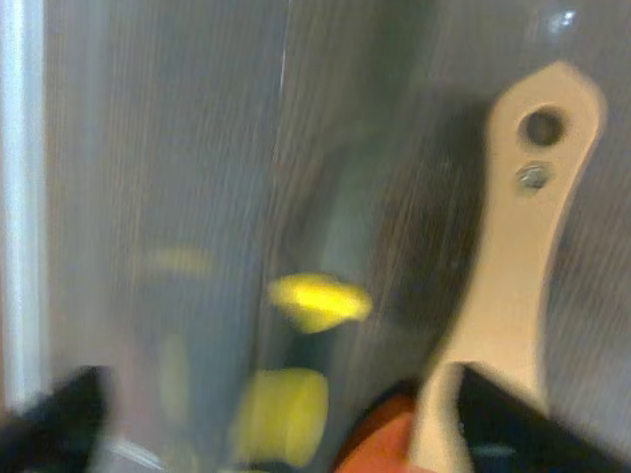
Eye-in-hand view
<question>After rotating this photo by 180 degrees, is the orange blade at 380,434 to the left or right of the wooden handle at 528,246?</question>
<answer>right</answer>
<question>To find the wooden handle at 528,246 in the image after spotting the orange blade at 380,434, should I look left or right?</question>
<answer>right</answer>
